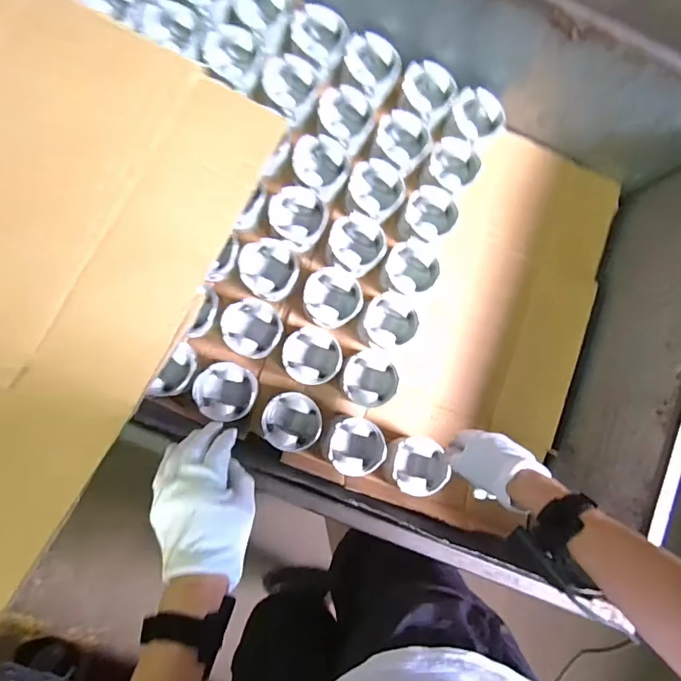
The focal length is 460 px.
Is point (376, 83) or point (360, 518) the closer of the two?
point (360, 518)

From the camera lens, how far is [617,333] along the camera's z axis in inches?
30.99

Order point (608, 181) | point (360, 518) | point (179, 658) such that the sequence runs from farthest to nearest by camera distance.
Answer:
point (608, 181)
point (360, 518)
point (179, 658)

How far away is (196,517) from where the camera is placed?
0.43 metres

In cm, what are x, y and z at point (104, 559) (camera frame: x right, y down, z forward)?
(-59.0, 54.8, 114.1)

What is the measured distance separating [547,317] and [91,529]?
1.16 metres

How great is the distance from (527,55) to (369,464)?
71.6cm

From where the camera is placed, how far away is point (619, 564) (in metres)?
0.40

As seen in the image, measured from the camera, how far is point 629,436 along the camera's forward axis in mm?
684

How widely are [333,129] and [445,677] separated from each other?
0.77 metres

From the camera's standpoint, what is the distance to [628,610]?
1.286ft

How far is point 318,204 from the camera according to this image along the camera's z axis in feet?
2.53

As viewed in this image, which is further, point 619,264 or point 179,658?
point 619,264

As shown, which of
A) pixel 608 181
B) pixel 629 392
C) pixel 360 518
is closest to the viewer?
pixel 360 518

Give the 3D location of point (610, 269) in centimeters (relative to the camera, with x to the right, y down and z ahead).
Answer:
(50.4, -13.2, 85.2)

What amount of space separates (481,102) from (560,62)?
13.5cm

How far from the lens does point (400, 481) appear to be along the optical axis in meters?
0.73

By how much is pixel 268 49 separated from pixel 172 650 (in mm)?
872

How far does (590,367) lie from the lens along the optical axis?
2.694ft

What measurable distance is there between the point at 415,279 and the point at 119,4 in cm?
67.6

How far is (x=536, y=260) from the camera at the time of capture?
2.879ft

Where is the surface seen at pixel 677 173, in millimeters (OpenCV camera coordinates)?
(598, -297, 811)

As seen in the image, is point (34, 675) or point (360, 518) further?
point (34, 675)
